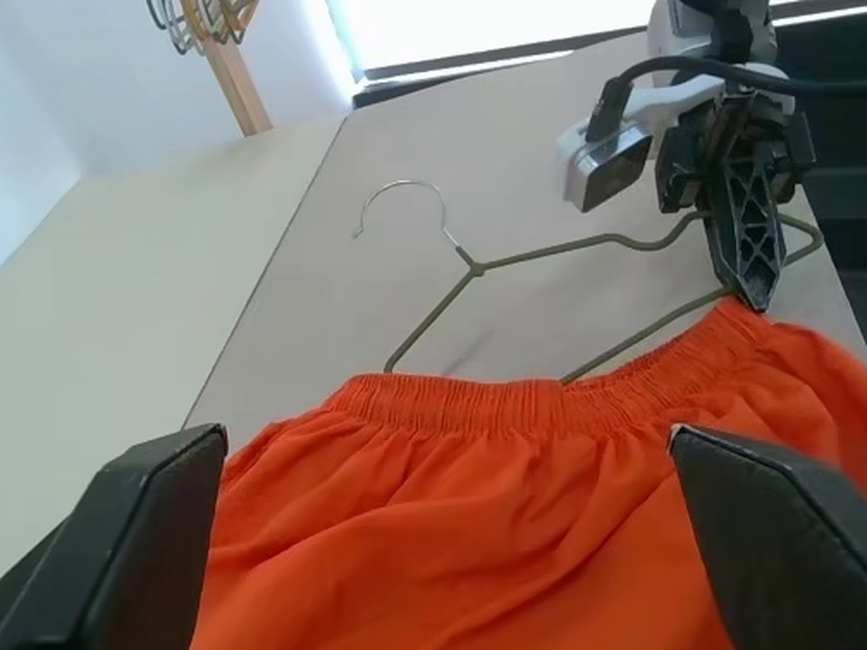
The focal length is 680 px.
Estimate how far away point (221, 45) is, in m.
0.713
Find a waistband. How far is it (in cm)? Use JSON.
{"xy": [611, 403], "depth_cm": 30.3}
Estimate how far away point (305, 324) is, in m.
0.487
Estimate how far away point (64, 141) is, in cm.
88.4
